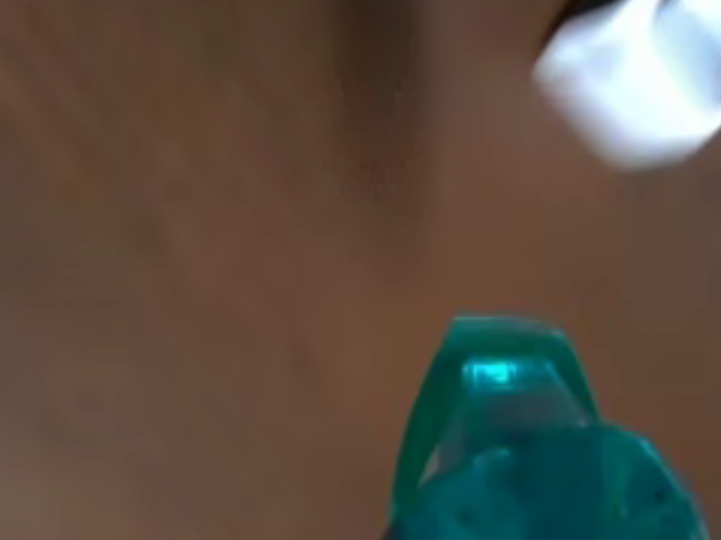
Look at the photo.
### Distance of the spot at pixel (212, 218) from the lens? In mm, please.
414 millimeters

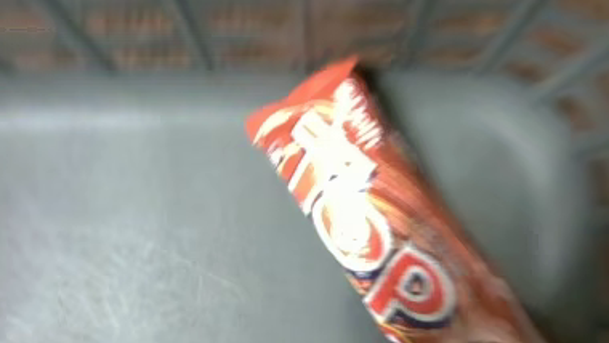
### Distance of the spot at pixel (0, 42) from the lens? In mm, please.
182 millimeters

